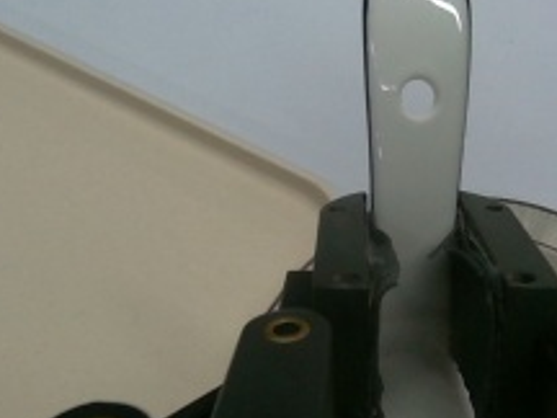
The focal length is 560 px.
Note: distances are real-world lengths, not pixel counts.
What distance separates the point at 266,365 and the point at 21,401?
211mm

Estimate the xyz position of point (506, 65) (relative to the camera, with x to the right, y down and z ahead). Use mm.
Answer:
(127, -80, 297)

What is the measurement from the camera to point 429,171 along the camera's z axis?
3.54 inches

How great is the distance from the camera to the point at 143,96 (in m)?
0.303

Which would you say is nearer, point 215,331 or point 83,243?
point 215,331

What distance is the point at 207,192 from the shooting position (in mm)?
279

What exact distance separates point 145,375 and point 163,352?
0.037 ft

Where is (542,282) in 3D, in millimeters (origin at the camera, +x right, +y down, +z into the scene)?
(35, 10, 71)

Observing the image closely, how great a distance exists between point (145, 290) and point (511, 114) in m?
0.201

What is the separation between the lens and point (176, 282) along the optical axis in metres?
0.258

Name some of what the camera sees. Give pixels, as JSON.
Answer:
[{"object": "white ceramic spoon", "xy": [413, 104]}]

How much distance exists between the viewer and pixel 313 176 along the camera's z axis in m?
0.264

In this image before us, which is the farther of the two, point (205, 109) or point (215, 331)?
point (205, 109)

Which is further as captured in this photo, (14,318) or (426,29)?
(14,318)

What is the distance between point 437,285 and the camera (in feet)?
0.309

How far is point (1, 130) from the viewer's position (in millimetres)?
315

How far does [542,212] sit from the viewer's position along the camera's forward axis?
0.704ft

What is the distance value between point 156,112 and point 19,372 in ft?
0.444
